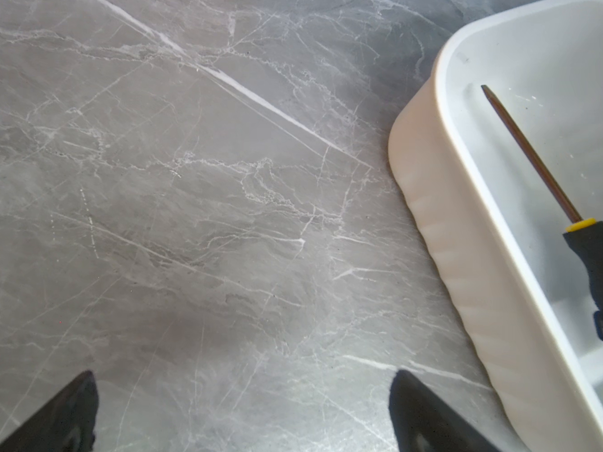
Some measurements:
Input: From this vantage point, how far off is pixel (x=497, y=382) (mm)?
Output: It's about 200 mm away.
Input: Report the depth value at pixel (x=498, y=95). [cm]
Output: 26.2 cm, roughly.
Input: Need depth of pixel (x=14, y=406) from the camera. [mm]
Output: Close to 131 mm.
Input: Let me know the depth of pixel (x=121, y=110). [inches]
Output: Close to 6.9 in.
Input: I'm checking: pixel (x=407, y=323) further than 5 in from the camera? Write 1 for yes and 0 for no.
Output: 1
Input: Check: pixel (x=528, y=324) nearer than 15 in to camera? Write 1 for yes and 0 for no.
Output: 1
